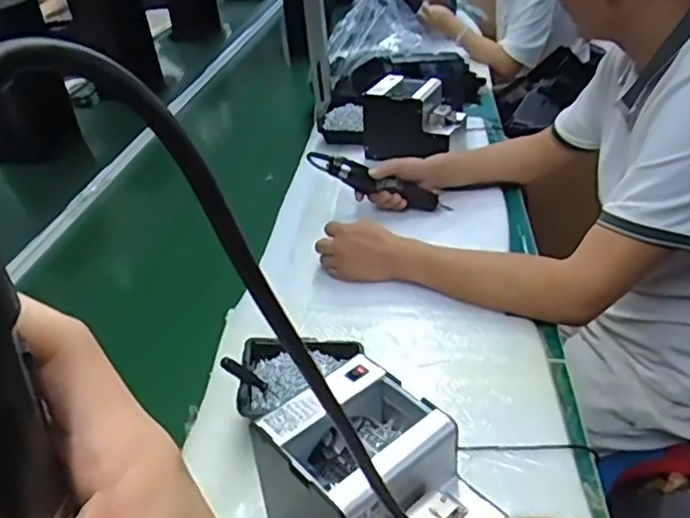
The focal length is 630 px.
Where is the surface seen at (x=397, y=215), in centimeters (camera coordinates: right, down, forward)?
(9.6, -7.9, 115.5)

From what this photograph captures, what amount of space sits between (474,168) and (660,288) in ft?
1.380

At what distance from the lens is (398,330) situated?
848 millimetres

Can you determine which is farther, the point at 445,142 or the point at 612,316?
the point at 445,142

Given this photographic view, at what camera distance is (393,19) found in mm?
1728

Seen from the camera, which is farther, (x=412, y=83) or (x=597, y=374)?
(x=412, y=83)

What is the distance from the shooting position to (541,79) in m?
1.685

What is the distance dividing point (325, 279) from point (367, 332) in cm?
15.2

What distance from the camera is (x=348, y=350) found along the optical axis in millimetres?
759

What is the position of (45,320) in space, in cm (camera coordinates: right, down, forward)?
(-8.0, 1.6, 16.9)

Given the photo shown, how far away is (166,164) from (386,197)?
52.35 inches

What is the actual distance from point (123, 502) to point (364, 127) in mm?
1249

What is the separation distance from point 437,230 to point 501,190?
0.492ft

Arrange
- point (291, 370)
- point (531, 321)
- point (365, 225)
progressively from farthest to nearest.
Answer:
point (365, 225) > point (531, 321) > point (291, 370)

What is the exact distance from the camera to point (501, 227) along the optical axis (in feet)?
3.658

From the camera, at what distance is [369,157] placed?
4.502 feet

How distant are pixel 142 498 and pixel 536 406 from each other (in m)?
0.620

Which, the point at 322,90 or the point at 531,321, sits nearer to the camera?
the point at 531,321

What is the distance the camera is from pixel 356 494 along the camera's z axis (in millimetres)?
491

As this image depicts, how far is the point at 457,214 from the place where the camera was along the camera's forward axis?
1.143 m

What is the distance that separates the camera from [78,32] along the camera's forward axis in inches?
78.95

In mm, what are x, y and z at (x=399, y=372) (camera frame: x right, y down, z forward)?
(68, 140, 785)

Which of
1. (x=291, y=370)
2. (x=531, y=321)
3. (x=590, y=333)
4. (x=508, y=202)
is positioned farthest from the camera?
(x=508, y=202)
